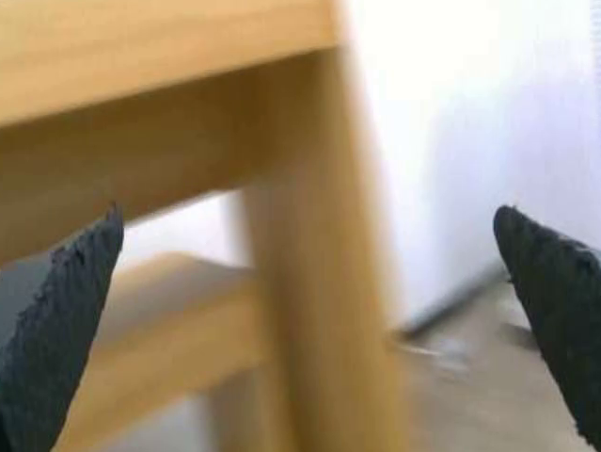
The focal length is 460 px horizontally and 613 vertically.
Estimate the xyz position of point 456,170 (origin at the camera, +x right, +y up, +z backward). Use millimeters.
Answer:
(547, 146, -1641)

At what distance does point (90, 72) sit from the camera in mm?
369

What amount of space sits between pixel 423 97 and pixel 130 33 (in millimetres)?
1305

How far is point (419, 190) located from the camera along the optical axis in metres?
1.56

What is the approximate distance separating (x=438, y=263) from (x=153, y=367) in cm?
125.8

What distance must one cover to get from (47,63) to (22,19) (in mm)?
30

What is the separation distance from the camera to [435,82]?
5.167 ft

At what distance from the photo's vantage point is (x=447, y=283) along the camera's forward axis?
164.5cm

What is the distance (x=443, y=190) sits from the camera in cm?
161.5

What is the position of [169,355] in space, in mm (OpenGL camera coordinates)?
(-163, -121, -561)

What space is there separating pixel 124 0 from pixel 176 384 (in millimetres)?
347

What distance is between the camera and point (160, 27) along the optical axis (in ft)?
1.31

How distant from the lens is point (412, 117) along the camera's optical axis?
5.027 ft

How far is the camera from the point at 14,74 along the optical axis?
0.34m

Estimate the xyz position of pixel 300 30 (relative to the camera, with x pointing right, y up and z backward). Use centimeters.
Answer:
(-0.1, 15.2, -47.5)

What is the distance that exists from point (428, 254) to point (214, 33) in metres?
1.29

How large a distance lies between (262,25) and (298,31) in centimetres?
4.1

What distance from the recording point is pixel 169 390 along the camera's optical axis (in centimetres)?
56.0
